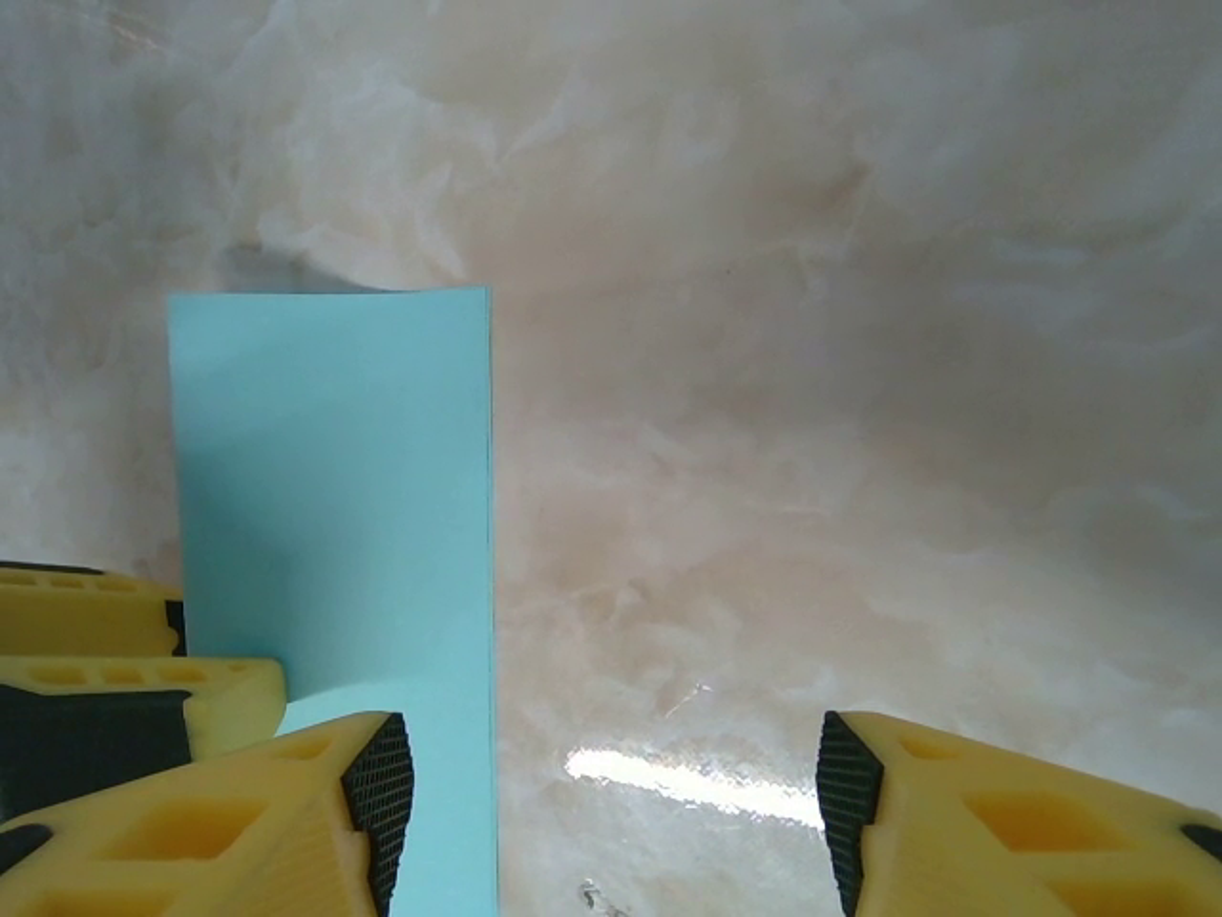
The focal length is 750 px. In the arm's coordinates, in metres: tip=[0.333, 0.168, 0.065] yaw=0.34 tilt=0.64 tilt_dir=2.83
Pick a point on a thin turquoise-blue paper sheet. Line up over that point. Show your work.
Thin turquoise-blue paper sheet: pixel (333, 415)
Going straight down, the gripper lands at: (762, 634)
Error right in the image ≈ -0.106 m
Error up in the image ≈ 0.041 m
Image right, in the arm's axes = (cos(yaw), sin(yaw)) = (cos(0.34), sin(0.34)) = (0.943, 0.333)
Image up, in the arm's axes = (-sin(yaw), cos(yaw)) = (-0.333, 0.943)
Move = error right * image right + error up * image up = -0.106 * (0.943, 0.333) + 0.041 * (-0.333, 0.943) = (-0.114, 0.003) m
Goal = tip + move = (0.333, 0.168) + (-0.114, 0.003) = (0.219, 0.171) m
Length of the move = sqrt((-0.114)^2 + 0.003^2) = 0.114 m
Already lined up (within 0.02 m)? 0.114 >= 0.02, so no
